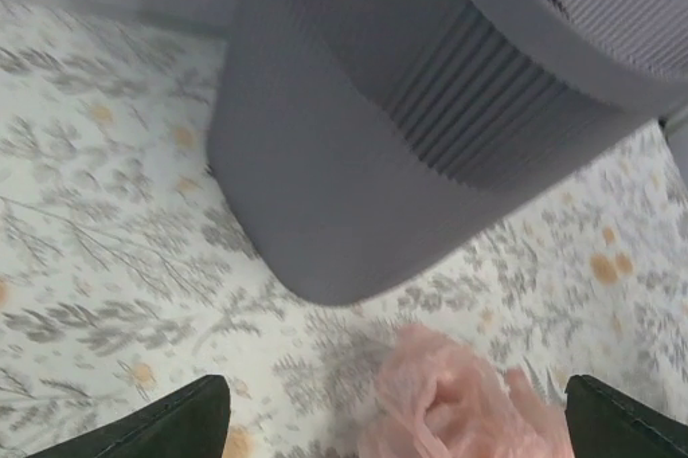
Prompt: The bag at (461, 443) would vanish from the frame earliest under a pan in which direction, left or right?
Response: left

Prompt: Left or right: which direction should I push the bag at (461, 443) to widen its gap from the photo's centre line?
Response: right

